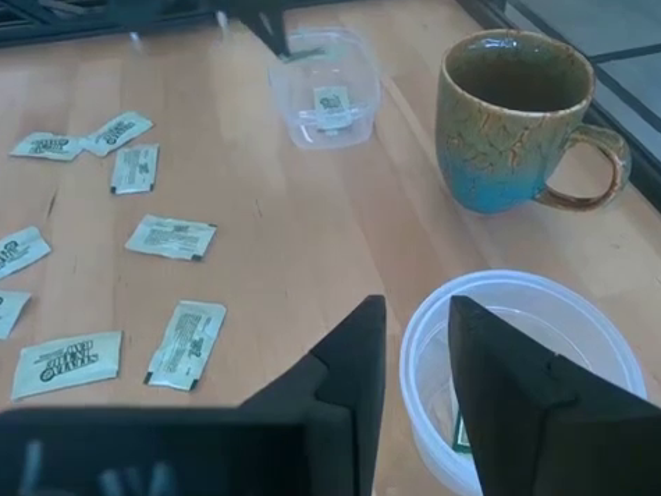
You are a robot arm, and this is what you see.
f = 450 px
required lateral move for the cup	right
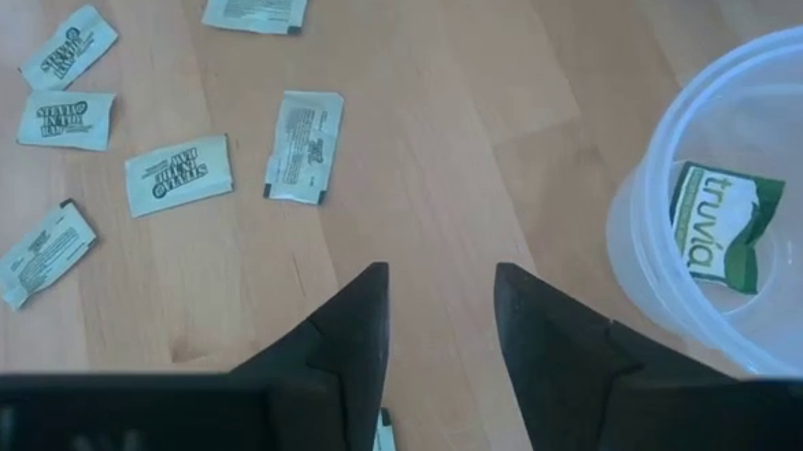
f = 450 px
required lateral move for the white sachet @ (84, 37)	left
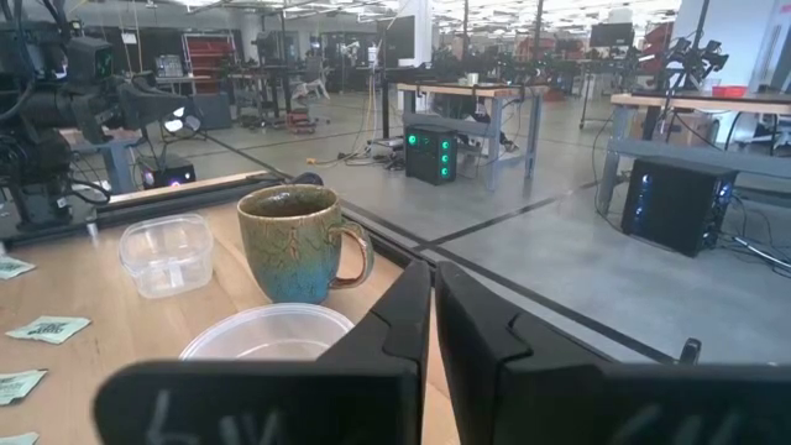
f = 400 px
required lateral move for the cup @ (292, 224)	left
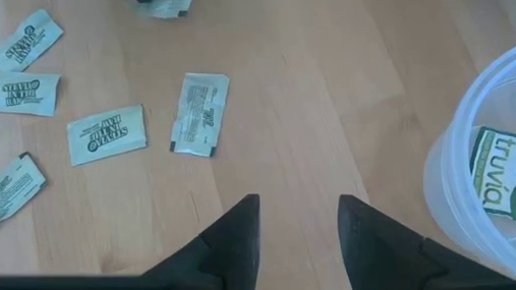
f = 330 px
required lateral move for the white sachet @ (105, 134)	left
